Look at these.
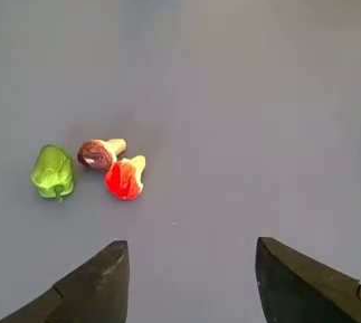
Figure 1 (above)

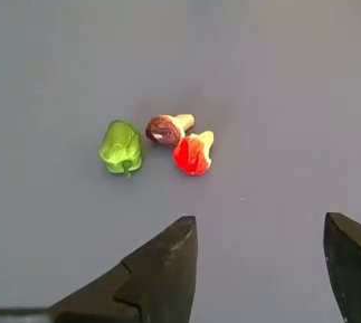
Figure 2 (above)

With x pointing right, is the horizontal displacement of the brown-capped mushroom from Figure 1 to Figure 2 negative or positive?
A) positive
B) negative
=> A
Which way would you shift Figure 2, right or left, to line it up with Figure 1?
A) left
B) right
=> A
